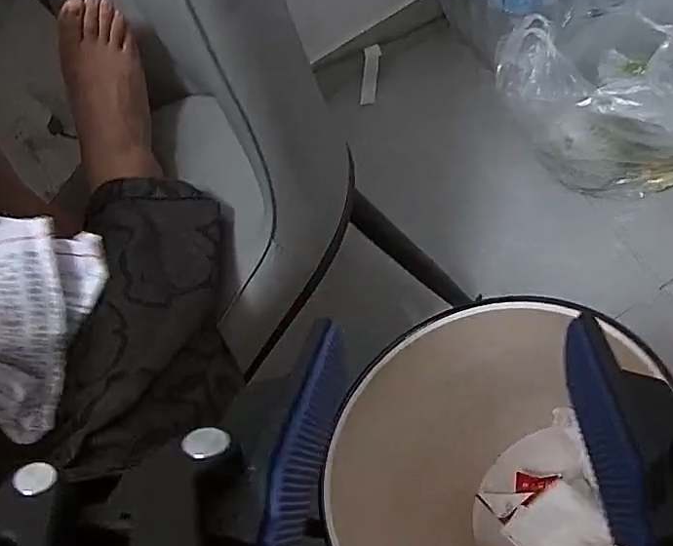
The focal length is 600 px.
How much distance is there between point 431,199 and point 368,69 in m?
0.392

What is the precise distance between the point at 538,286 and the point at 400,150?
0.403 metres

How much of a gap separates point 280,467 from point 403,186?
0.996 meters

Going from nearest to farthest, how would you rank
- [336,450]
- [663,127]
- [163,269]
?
[336,450], [163,269], [663,127]

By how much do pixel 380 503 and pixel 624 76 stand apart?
2.040 feet

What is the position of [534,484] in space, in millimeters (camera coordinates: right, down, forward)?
(180, 210, 533)

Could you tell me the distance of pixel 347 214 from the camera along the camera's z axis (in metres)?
0.577

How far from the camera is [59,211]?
64.5 centimetres

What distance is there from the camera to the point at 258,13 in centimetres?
39.2

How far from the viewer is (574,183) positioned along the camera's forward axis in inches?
33.52

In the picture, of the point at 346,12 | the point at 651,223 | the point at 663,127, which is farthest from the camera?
the point at 346,12

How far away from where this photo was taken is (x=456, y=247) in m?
0.940

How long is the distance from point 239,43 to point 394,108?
82.0 centimetres

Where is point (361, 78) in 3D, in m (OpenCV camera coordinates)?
(0.048, -0.420, 1.254)

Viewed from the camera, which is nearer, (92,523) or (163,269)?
(92,523)

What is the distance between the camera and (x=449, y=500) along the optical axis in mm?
537

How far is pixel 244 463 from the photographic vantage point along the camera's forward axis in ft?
0.282

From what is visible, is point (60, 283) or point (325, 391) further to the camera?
point (60, 283)

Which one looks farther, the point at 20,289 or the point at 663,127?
the point at 663,127

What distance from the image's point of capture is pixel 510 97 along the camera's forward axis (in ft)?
2.690

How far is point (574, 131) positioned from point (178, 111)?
1.736 feet

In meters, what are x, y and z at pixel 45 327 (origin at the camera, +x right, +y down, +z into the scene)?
(-0.083, 0.018, 0.157)

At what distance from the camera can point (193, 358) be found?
405 mm
